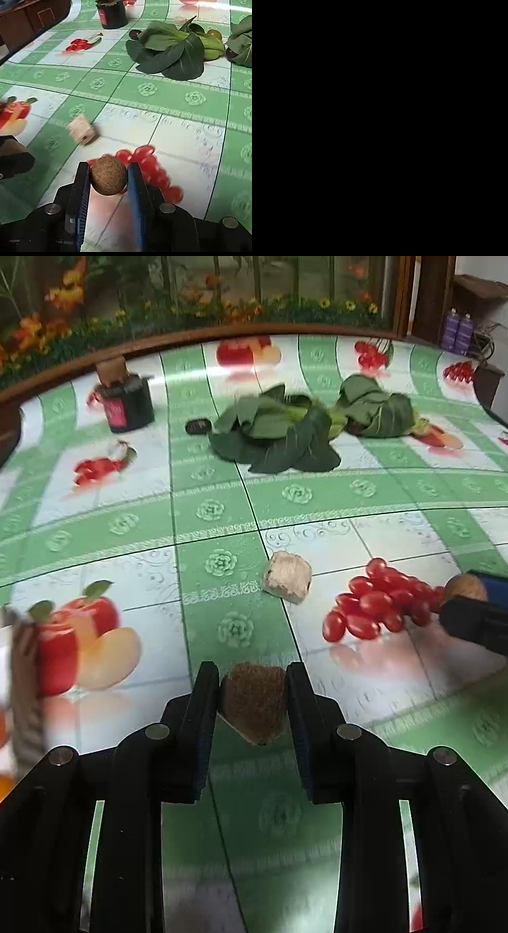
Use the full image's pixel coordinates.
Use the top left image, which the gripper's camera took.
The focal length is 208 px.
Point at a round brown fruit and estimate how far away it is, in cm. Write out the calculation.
Position in the image: (108, 175)
Opposite edges: (104, 153), (112, 195)
Size in the image = sqrt((112 - 104)^2 + (195 - 153)^2) = 43 px
Actual size: about 2.5 cm
Distance = focal length * actual size / size in the image = 208 * 2.5 / 43 = 12.1 cm
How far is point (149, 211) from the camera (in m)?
0.077
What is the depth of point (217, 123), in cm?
18.5
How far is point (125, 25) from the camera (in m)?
0.403
